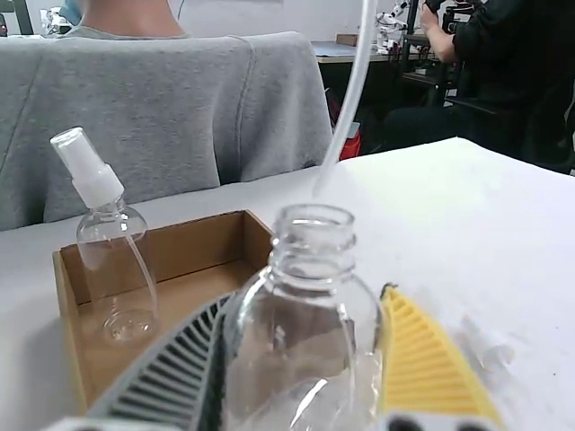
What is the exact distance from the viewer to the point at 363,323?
10.9 cm

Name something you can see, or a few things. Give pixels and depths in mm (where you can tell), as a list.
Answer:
- clear open-necked bottle [305, 306]
- box [172, 256]: 390 mm
- capped bottle [106, 233]: 289 mm

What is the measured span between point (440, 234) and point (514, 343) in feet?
0.613

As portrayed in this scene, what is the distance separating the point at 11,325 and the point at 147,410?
333 mm

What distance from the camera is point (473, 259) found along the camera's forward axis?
1.493 ft

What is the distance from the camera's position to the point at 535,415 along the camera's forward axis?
0.279 meters

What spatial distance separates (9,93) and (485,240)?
0.547 meters

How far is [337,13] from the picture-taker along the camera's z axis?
121.22 inches

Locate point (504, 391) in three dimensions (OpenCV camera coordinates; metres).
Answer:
(0.158, 0.127, 0.297)

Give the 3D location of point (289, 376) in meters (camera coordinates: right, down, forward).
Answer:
(0.000, 0.042, 0.107)

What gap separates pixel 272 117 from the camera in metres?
0.599

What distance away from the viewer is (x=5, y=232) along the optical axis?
0.470m

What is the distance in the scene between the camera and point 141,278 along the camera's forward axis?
318mm

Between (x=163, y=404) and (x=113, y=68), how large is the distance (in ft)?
1.483

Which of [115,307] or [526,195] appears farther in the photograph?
[526,195]

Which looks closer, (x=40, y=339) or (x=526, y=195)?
(x=40, y=339)

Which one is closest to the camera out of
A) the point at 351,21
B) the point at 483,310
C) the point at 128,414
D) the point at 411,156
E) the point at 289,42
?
the point at 128,414

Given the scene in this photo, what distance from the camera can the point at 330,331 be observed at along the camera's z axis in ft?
0.350
